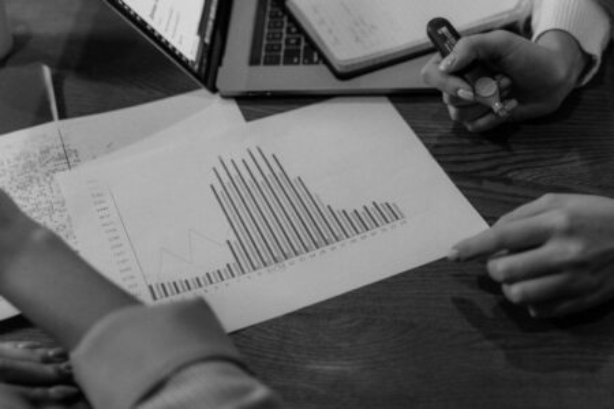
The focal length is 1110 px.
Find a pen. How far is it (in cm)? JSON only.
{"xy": [470, 72], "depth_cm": 84.8}
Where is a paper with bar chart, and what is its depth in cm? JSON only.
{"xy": [272, 210], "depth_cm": 81.8}
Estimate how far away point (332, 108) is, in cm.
90.0
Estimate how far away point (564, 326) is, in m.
0.749
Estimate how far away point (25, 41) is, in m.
0.987
